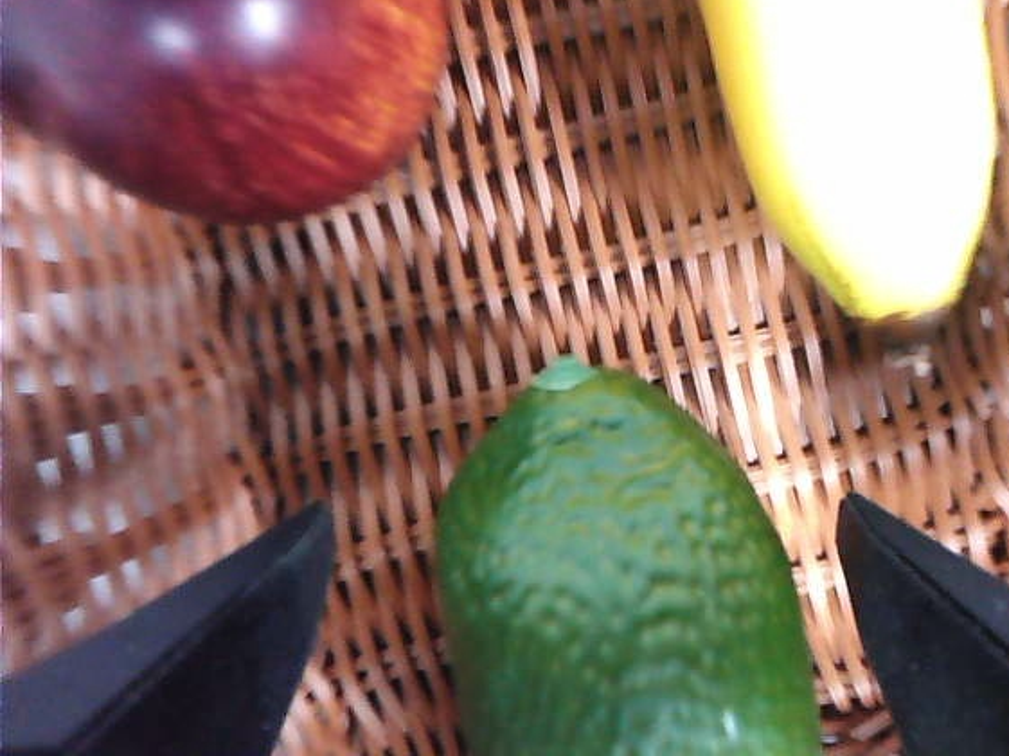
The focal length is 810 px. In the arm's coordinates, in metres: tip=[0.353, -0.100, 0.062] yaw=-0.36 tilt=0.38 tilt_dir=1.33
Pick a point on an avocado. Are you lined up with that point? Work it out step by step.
Avocado: at (621, 584)
Where the gripper would land: (595, 521)
Offset right in the image ≈ 0.004 m
Offset up in the image ≈ -0.003 m
Image right, in the arm's axes = (cos(yaw), sin(yaw)) = (cos(-0.36), sin(-0.36)) = (0.936, -0.352)
Image up, in the arm's axes = (-sin(yaw), cos(yaw)) = (0.352, 0.936)
Move = offset right * image right + offset up * image up = 0.004 * (0.936, -0.352) + (-0.003) * (0.352, 0.936) = (0.003, -0.004) m
Target = tip + move = (0.353, -0.100) + (0.003, -0.004) = (0.356, -0.104) m
Length of the move = sqrt(0.003^2 + (-0.004)^2) = 0.005 m
Lined up (within 0.02 m)? 0.005 < 0.02, so yes
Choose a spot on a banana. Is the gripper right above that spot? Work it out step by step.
Banana: at (855, 92)
Where the gripper would land: (595, 521)
Offset right in the image ≈ 0.038 m
Offset up in the image ≈ 0.063 m
Image right, in the arm's axes = (cos(yaw), sin(yaw)) = (cos(-0.36), sin(-0.36)) = (0.936, -0.352)
Image up, in the arm's axes = (-sin(yaw), cos(yaw)) = (0.352, 0.936)
Move = offset right * image right + offset up * image up = 0.038 * (0.936, -0.352) + 0.063 * (0.352, 0.936) = (0.058, 0.046) m
Target = tip + move = (0.353, -0.100) + (0.058, 0.046) = (0.411, -0.054) m
Length of the move = sqrt(0.058^2 + 0.046^2) = 0.074 m
Lined up (within 0.02 m)? 0.074 >= 0.02, so no
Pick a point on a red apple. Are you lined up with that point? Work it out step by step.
Red apple: at (218, 44)
Where the gripper would land: (595, 521)
Offset right in the image ≈ -0.045 m
Offset up in the image ≈ 0.064 m
Image right, in the arm's axes = (cos(yaw), sin(yaw)) = (cos(-0.36), sin(-0.36)) = (0.936, -0.352)
Image up, in the arm's axes = (-sin(yaw), cos(yaw)) = (0.352, 0.936)
Move = offset right * image right + offset up * image up = -0.045 * (0.936, -0.352) + 0.064 * (0.352, 0.936) = (-0.020, 0.076) m
Target = tip + move = (0.353, -0.100) + (-0.020, 0.076) = (0.333, -0.024) m
Length of the move = sqrt((-0.020)^2 + 0.076^2) = 0.079 m
Lined up (within 0.02 m)? 0.079 >= 0.02, so no
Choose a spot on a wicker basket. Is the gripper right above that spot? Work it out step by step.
Wicker basket: at (594, 252)
Where the gripper would land: (595, 521)
Offset right in the image ≈ -0.002 m
Offset up in the image ≈ 0.045 m
Image right, in the arm's axes = (cos(yaw), sin(yaw)) = (cos(-0.36), sin(-0.36)) = (0.936, -0.352)
Image up, in the arm's axes = (-sin(yaw), cos(yaw)) = (0.352, 0.936)
Move = offset right * image right + offset up * image up = -0.002 * (0.936, -0.352) + 0.045 * (0.352, 0.936) = (0.014, 0.043) m
Target = tip + move = (0.353, -0.100) + (0.014, 0.043) = (0.367, -0.057) m
Length of the move = sqrt(0.014^2 + 0.043^2) = 0.045 m
Lined up (within 0.02 m)? 0.045 >= 0.02, so no
